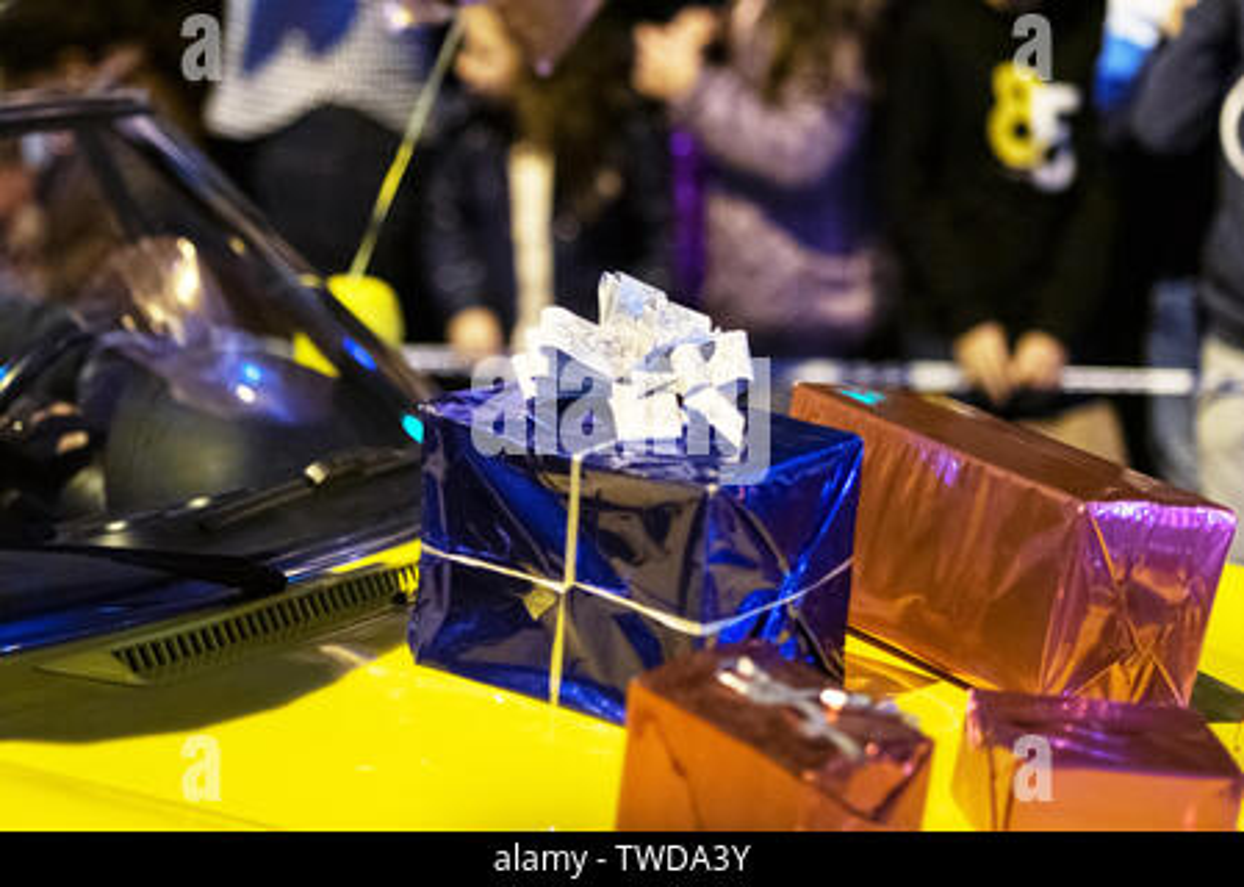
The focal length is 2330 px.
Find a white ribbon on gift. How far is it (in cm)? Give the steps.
Pixel: (608, 594)
Edges: (425, 550), (835, 577)
Size in pixels = √((835 - 425)² + (577 - 550)²) = 411 px
Physical size ≈ 36.6 cm
Distance from the camera = focal length · physical size / size in pixels = 2330 · 36.6 / 411 = 207.5 cm
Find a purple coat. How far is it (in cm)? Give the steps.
Pixel: (785, 206)
Edges: (752, 34), (815, 353)
Size in pixels = √((815 - 752)² + (353 - 34)²) = 325 px
Physical size ≈ 52.2 cm
Distance from the camera = focal length · physical size / size in pixels = 2330 · 52.2 / 325 = 374.2 cm
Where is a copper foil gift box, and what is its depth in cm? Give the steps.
Pixel: (1020, 552)
Edges: (793, 408), (1203, 636)
Size in pixels = √((1203 - 793)² + (636 - 408)²) = 469 px
Physical size ≈ 42.8 cm
Distance from the camera = focal length · physical size / size in pixels = 2330 · 42.8 / 469 = 212.6 cm
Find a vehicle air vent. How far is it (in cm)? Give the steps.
Pixel: (242, 630)
Edges: (45, 669), (416, 580)
Size in pixels = √((416 - 45)² + (669 - 580)²) = 382 px
Physical size ≈ 36.6 cm
Distance from the camera = focal length · physical size / size in pixels = 2330 · 36.6 / 382 = 223.2 cm
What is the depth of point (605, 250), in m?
3.786
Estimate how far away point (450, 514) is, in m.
2.130
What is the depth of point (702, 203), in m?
3.793
